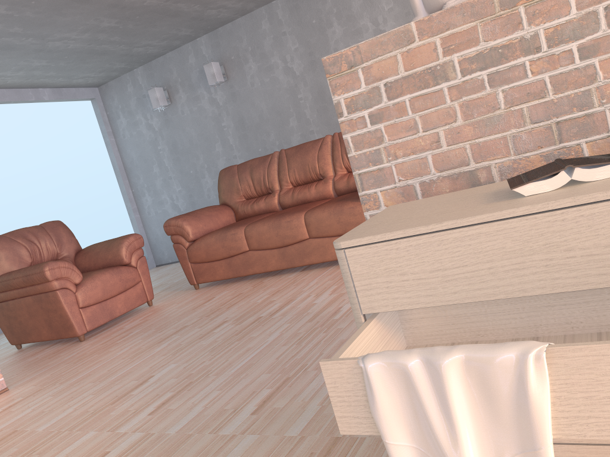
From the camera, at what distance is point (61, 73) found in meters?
5.81

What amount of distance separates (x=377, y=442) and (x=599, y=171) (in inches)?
36.1

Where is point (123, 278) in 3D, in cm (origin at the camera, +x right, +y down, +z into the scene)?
(-143, 39, 416)

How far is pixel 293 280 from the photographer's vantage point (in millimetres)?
3817

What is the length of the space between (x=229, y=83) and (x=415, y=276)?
17.4 feet

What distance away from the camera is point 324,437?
156 cm

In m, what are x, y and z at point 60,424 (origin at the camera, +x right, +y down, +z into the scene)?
(-1.06, 0.85, 2.28)

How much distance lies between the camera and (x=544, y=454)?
757mm

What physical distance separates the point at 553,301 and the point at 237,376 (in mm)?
1503

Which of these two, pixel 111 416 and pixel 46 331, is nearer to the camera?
pixel 111 416

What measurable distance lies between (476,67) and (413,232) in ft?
1.81

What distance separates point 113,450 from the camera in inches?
73.9

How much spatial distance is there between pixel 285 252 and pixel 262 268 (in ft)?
0.88

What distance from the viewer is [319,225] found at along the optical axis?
12.5 ft

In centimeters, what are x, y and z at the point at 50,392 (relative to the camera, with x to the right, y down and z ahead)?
(-134, 87, 279)

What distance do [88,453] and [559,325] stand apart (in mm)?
1671

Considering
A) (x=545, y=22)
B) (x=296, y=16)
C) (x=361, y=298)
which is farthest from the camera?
(x=296, y=16)

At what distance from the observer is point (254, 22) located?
560cm

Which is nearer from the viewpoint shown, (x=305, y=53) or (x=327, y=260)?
(x=327, y=260)

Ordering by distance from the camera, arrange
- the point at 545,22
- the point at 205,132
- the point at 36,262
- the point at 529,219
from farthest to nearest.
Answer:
the point at 205,132 > the point at 36,262 > the point at 545,22 > the point at 529,219

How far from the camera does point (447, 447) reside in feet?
2.67

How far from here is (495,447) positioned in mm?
805

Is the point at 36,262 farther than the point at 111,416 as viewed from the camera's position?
Yes
